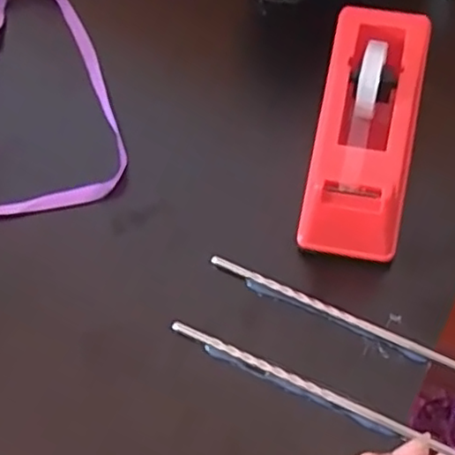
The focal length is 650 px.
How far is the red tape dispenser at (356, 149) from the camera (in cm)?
40.4
